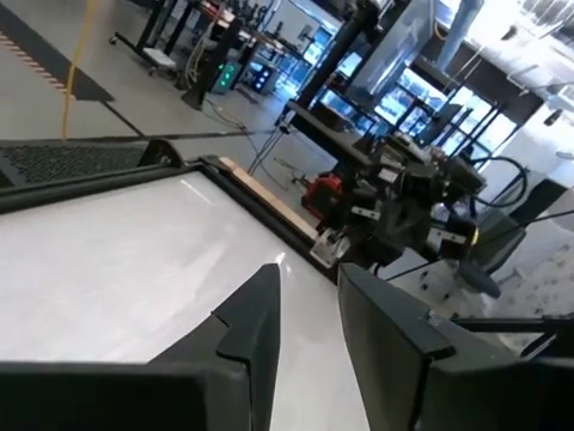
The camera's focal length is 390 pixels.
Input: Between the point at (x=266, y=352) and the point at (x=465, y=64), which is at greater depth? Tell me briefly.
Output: The point at (x=465, y=64), I'd say.
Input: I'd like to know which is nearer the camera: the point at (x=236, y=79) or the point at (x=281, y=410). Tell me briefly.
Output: Going with the point at (x=281, y=410).
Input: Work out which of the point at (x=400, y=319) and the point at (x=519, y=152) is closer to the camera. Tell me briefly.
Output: The point at (x=400, y=319), by the look of it.
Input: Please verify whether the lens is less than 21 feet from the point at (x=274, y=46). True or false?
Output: true
